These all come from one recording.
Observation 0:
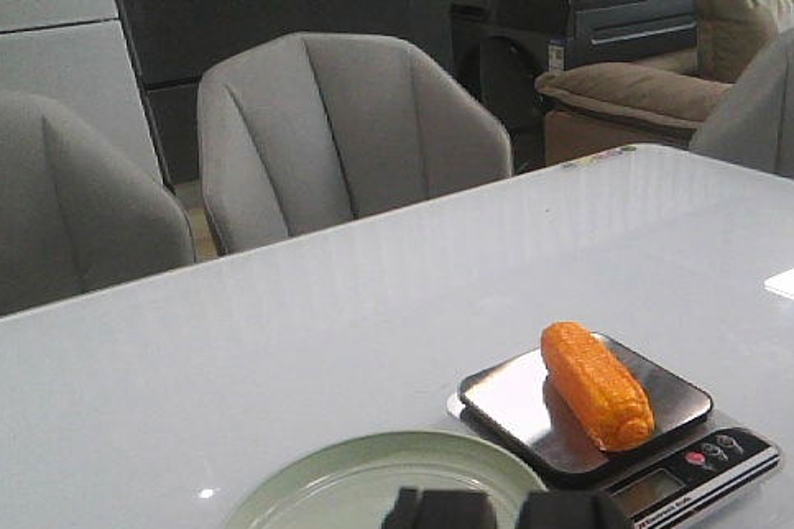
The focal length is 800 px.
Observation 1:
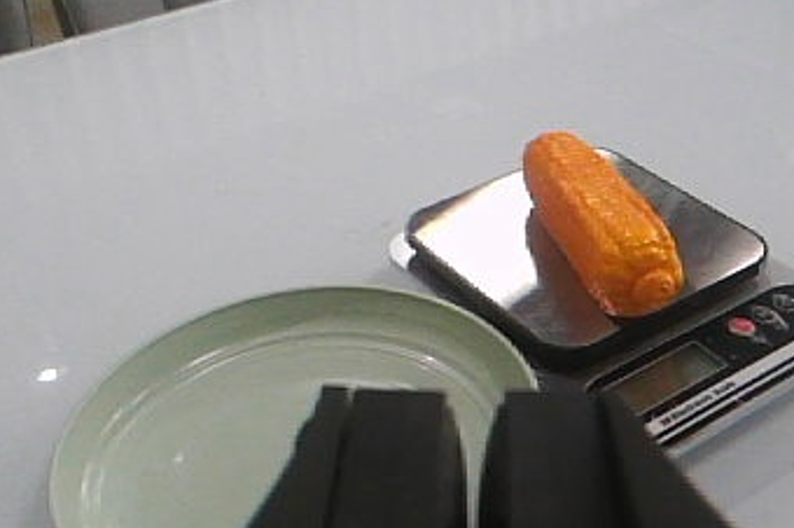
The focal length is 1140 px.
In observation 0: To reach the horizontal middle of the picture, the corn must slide left.
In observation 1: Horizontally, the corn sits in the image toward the right.
